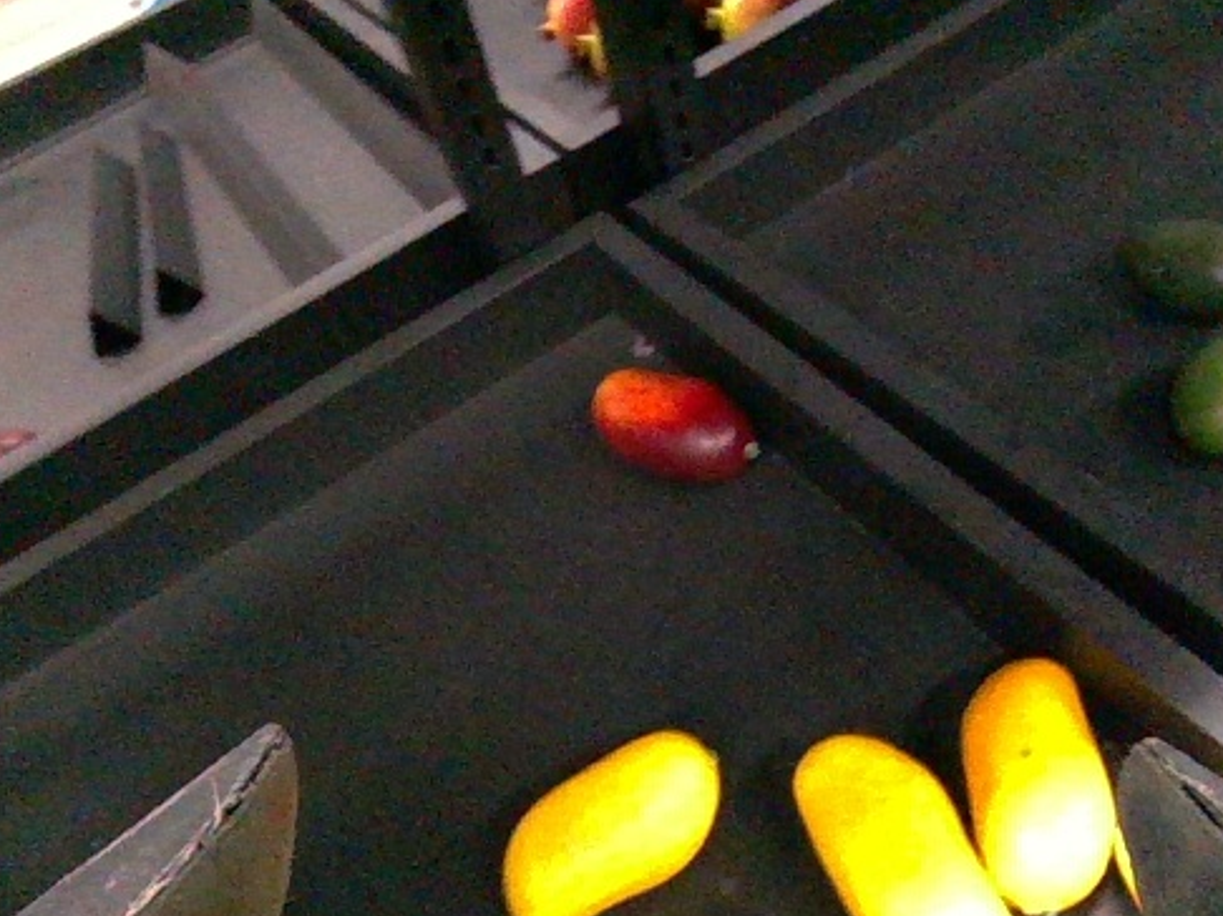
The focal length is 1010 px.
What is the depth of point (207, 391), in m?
0.752
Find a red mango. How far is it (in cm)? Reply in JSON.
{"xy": [673, 421], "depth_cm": 63.4}
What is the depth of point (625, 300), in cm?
74.7
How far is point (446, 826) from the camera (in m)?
0.546
